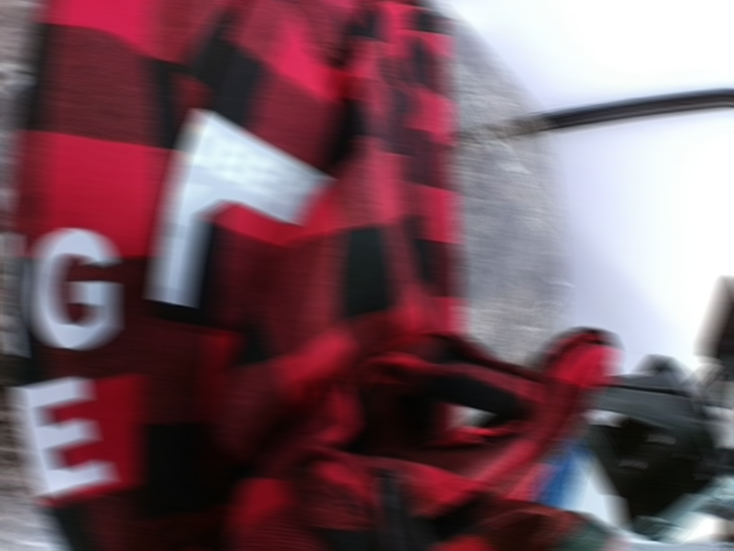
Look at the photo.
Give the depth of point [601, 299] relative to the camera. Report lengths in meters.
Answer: 0.652
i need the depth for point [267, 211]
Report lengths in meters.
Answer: 0.155
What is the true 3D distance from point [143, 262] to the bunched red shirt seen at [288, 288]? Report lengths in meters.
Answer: 0.051
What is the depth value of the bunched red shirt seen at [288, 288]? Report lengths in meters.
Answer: 0.138
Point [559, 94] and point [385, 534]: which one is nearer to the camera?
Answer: point [385, 534]
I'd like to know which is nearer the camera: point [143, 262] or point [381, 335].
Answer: point [143, 262]
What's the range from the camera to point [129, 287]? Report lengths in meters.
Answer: 0.112
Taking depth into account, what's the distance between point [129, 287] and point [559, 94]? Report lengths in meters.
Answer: 0.714
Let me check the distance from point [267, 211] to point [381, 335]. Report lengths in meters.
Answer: 0.075
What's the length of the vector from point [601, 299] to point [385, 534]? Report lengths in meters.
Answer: 0.747
